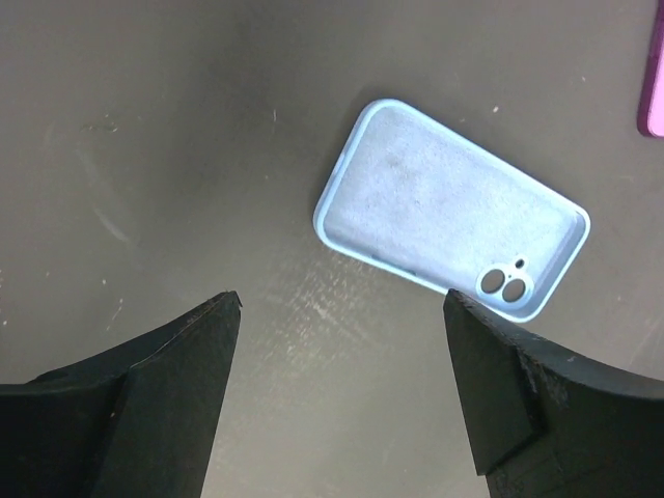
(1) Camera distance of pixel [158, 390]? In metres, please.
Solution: Close to 0.085 metres.
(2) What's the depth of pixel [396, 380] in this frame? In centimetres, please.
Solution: About 25.1 centimetres from the camera.
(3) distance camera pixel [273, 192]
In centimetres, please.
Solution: I'd say 19.7 centimetres.
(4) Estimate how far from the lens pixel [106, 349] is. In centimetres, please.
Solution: About 20.5 centimetres from the camera.
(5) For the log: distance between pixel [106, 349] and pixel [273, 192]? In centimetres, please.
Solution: Somewhere around 11.7 centimetres.
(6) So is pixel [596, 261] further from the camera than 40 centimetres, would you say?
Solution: no
